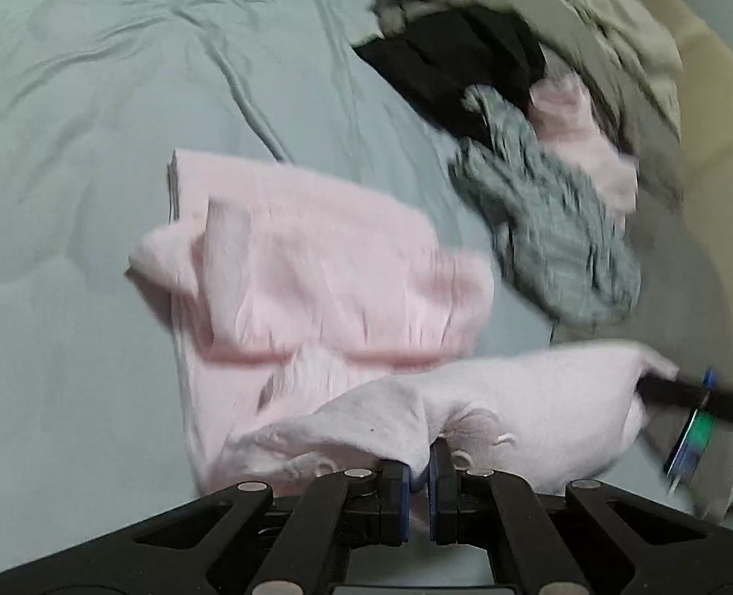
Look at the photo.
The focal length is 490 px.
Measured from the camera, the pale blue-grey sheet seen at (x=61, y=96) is 31 cm away.
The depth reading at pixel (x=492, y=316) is 49 cm.
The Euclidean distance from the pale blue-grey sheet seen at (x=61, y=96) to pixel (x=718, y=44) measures 174 cm.
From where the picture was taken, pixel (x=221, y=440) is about 27 cm away.
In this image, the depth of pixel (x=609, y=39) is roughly 98 cm.
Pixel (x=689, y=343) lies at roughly 58 cm from the camera.
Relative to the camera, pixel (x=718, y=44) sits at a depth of 113 cm.
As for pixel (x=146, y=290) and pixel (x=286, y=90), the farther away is pixel (x=286, y=90).
